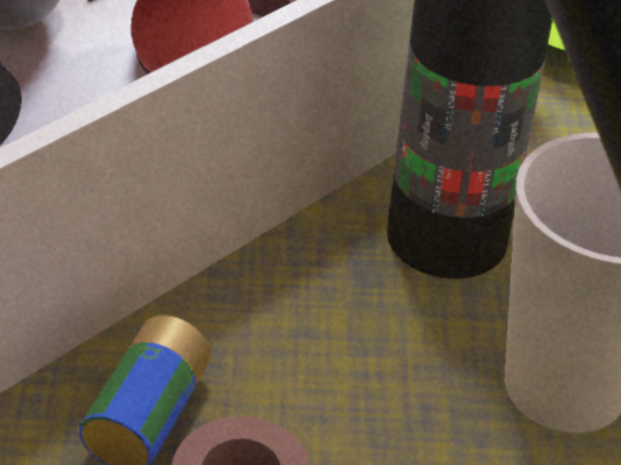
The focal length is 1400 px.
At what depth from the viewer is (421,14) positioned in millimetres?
592

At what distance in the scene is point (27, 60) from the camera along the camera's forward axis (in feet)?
2.55

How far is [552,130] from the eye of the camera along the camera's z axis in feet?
2.49

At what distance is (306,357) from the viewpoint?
0.63 metres

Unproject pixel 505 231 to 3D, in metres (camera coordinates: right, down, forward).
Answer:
(0.093, -0.001, 0.668)

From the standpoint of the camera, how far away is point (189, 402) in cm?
60.8

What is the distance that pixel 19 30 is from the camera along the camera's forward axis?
0.80 m

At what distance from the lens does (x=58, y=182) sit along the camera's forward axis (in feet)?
1.84

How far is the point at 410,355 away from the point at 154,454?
5.20 inches

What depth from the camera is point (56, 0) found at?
782 millimetres

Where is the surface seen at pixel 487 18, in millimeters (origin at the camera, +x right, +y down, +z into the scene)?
(73, -88, 574)

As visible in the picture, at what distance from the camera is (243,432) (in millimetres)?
573

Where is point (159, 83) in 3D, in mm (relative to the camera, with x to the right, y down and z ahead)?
(-62, -61, 576)

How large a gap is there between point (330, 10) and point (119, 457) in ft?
0.72
